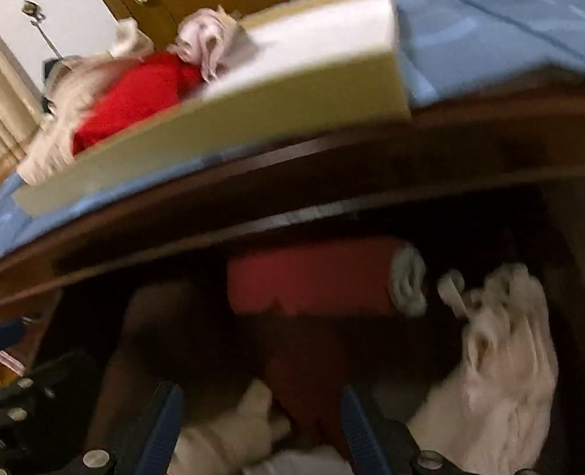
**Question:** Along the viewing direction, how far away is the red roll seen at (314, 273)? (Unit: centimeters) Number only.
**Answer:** 25.4

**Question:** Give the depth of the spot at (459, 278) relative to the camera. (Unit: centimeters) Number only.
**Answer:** 22.4

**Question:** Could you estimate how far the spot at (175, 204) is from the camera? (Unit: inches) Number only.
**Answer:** 7.3

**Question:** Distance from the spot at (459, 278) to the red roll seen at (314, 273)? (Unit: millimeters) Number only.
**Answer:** 102

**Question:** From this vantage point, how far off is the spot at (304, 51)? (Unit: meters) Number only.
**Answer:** 0.256

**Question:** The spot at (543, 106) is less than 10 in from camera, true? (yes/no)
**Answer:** Yes

